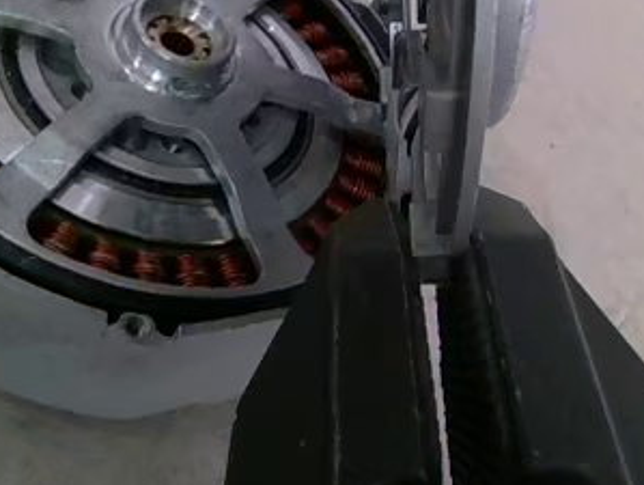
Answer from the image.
Q: camera distance: pixel (54, 190) less than pixel (337, 233)? Return a boolean.
A: False
Q: how far away is pixel (78, 199) from the camera in this shot
Answer in millimeters.
A: The depth is 123 millimeters.
Q: Tell me how far into the scene pixel (128, 18) sits, measured from the camera. Answer in millimeters.
A: That's 137 millimeters.
Q: Is pixel (235, 266) nearer to the camera than pixel (371, 52), or the other way round?
A: Should be pixel (235, 266).
Q: How far does pixel (397, 255) lie from the point of view of this shot (millimeters)?
A: Maybe 75 millimeters.
